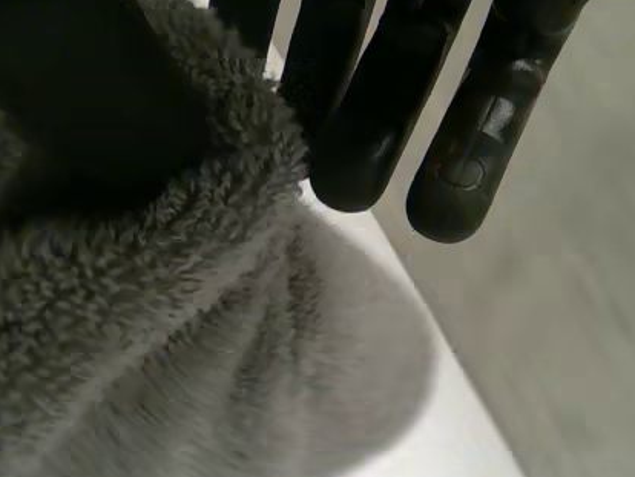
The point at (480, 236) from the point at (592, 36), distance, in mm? That's roughly 254 mm.
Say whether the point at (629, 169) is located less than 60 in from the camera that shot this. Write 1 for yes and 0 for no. 1
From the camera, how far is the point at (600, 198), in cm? It's about 66.7 cm away.
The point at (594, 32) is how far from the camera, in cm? It's about 69.4 cm away.
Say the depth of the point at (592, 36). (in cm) 69.4 cm.
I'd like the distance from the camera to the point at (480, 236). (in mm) Approximately 720 mm.
